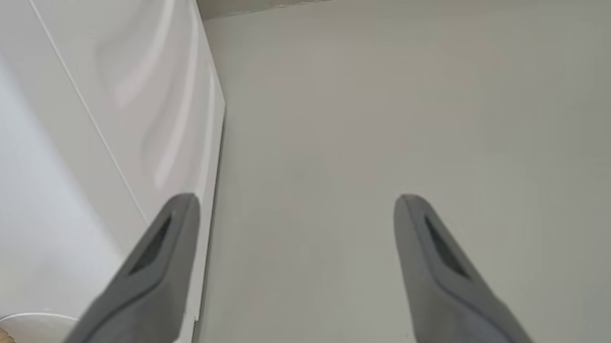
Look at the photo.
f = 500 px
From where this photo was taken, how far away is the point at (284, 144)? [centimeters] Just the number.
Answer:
72.4
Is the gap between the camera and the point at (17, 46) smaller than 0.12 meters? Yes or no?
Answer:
No
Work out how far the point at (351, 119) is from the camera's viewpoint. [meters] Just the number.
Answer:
0.746
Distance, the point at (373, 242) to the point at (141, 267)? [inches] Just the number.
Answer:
19.9
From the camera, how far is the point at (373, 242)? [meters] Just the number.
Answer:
0.575
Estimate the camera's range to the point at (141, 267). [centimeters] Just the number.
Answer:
8.6
